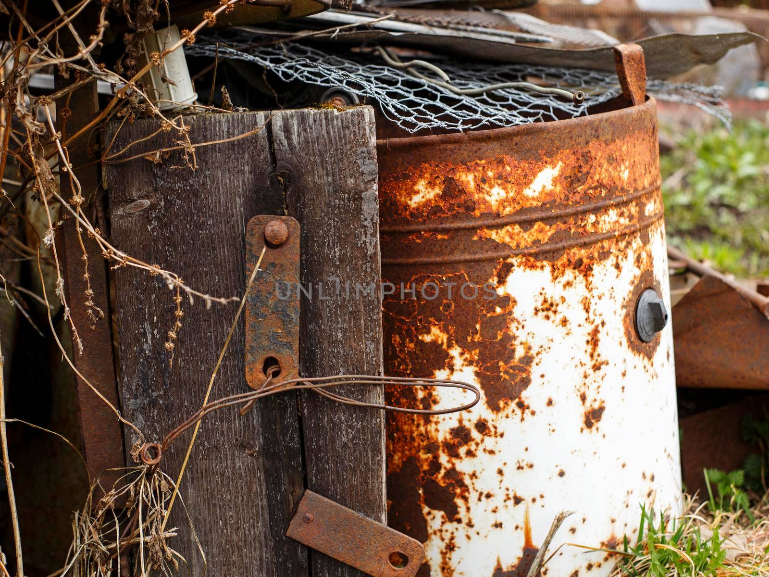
**For my lab report, what is the width of the rusty vertical metal post located at (86, 291)?
A: 2.3 centimeters
B: 1.2 centimeters
C: 4.1 centimeters
D: 0.7 centimeters**
C

**With the gripper opened to 2.8 centimeters, will the rusty metal hinge plate located at (271, 299) fit between the fingers?
A: No
B: Yes**
A

**If you measured the dried plant stem located at (211, 387) with a tape, what would you get along its longest side?
A: 30.4 centimeters
B: 17.4 centimeters
C: 9.9 centimeters**
A

**What would a ruler say the rusty metal hinge plate located at (271, 299) is, lengthwise?
A: 31.0 centimeters
B: 17.1 centimeters**
B

